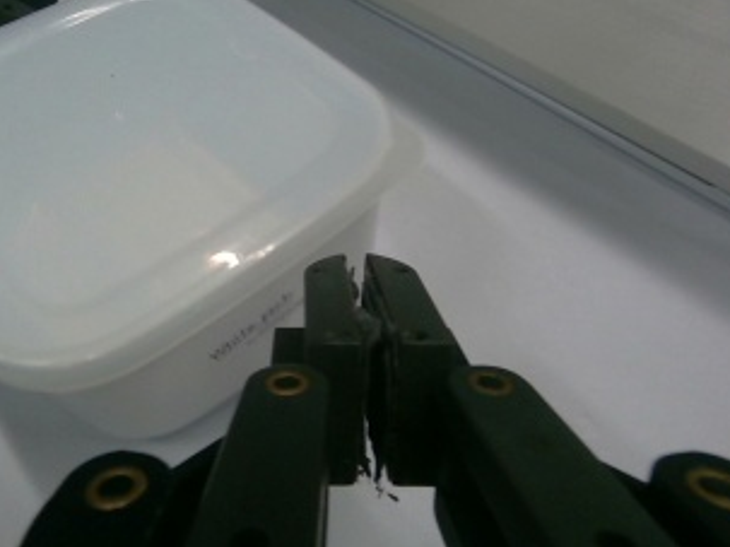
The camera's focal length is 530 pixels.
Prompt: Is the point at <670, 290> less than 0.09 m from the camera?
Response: no

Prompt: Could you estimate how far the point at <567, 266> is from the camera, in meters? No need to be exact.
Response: 0.19 m

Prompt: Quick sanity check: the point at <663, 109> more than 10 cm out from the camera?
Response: yes

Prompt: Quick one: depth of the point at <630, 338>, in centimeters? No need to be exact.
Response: 17 cm

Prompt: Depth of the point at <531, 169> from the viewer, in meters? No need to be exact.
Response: 0.21 m

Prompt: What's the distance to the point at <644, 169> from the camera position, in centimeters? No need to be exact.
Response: 21 cm

